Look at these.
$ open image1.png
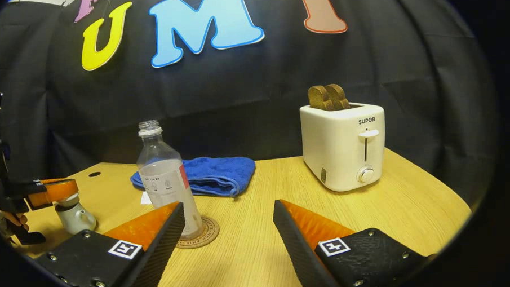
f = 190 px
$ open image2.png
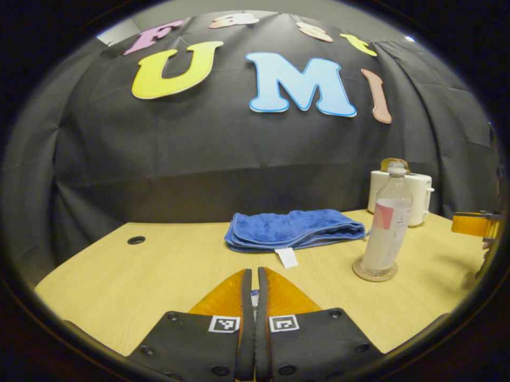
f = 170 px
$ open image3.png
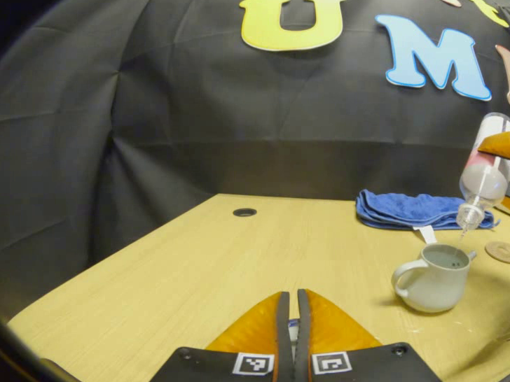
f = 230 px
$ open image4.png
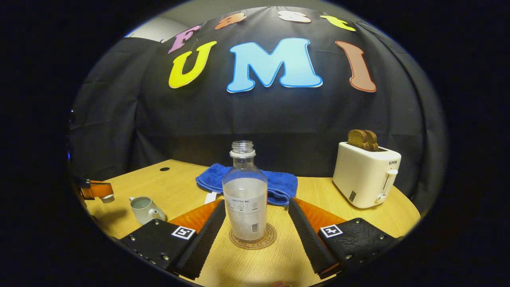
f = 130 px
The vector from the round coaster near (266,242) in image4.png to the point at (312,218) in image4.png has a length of 136 mm.
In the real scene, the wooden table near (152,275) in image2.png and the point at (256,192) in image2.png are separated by 397 mm, point to point.
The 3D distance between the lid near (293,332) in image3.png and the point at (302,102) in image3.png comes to 594 mm.
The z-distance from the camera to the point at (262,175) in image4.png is 146 mm.
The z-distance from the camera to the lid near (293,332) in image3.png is 85 mm.
